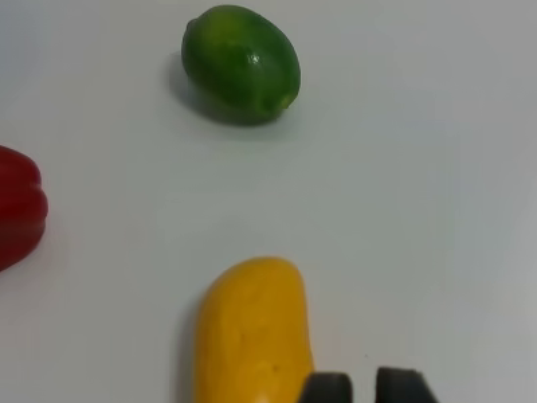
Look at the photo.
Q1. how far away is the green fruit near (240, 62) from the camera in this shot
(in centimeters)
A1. 50.4 centimeters

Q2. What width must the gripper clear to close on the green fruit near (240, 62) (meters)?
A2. 0.079 meters

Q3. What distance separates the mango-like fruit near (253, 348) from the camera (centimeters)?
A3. 37.9 centimeters

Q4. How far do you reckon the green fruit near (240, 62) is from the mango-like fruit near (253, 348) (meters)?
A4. 0.205 meters

